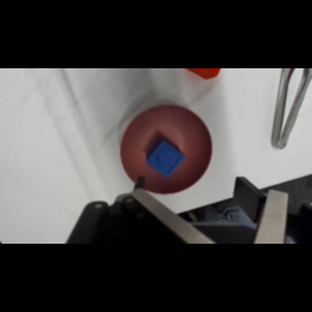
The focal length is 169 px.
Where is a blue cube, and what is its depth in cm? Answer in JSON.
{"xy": [164, 156], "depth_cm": 33.0}
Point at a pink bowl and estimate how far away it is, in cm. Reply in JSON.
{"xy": [134, 138], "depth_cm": 34.7}
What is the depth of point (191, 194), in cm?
41.5
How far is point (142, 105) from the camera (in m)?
0.346
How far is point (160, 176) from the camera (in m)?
0.374
